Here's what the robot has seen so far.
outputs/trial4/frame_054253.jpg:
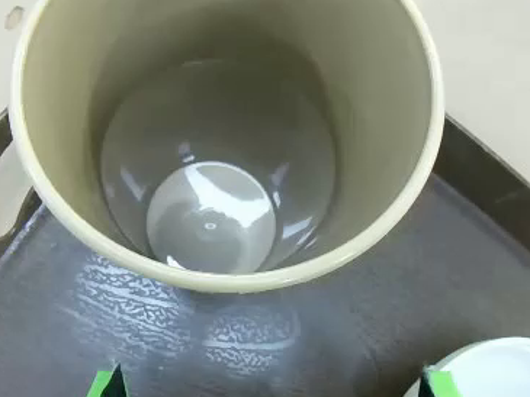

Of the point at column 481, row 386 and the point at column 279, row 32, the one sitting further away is the point at column 481, row 386.
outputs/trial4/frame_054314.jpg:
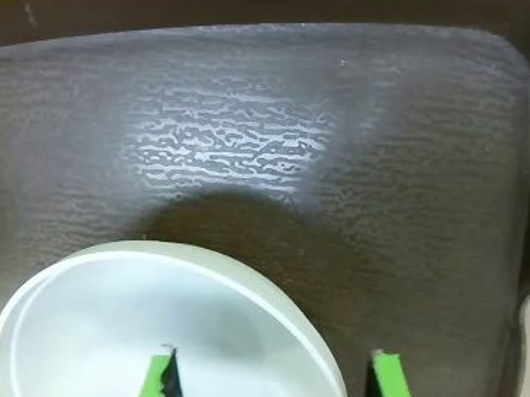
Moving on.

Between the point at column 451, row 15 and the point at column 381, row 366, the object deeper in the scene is the point at column 451, row 15.
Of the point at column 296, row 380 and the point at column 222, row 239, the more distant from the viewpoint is the point at column 222, row 239.
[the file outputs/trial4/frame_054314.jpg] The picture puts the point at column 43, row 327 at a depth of 15.7 cm.
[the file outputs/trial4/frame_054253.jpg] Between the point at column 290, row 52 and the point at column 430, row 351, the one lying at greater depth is the point at column 430, row 351.
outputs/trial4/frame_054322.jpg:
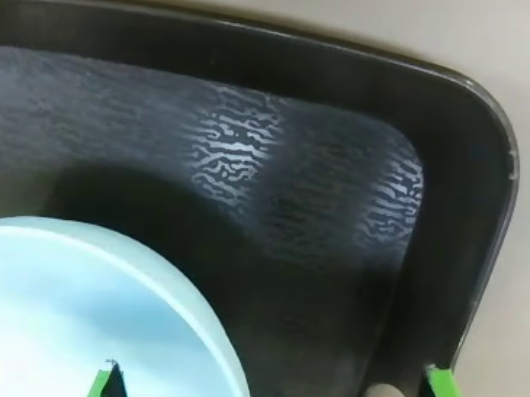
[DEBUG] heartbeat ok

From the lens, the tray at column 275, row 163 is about 16.2 cm away.
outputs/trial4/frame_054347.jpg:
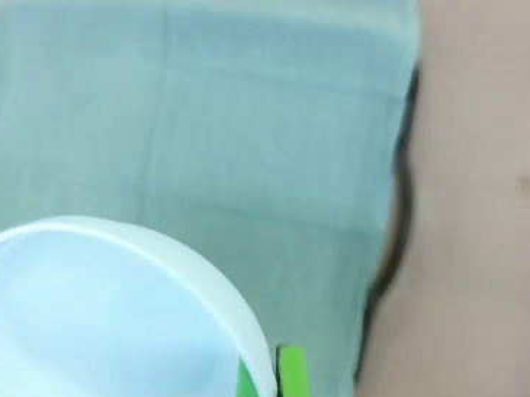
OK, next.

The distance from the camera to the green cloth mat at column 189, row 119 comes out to 41.5 cm.
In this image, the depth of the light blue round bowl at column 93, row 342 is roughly 15.2 cm.
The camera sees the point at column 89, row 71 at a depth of 43.1 cm.
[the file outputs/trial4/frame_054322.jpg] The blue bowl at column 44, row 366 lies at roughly 14.7 cm from the camera.
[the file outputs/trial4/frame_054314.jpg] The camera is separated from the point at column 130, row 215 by 18.2 cm.
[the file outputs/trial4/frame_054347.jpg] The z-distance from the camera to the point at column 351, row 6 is 39.2 cm.
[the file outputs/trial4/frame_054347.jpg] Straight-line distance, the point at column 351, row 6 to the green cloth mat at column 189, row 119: 15.7 cm.
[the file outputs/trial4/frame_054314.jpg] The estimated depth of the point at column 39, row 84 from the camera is 17.8 cm.
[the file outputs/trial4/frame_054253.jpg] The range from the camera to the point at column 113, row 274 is 24.3 cm.
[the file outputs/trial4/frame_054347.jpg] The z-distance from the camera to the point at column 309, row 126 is 39.7 cm.
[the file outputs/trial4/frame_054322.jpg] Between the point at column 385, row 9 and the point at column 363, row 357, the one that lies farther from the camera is the point at column 363, row 357.
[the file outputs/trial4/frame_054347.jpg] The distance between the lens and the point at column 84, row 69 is 43.2 cm.
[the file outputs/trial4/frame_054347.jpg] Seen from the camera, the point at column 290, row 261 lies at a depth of 40.1 cm.
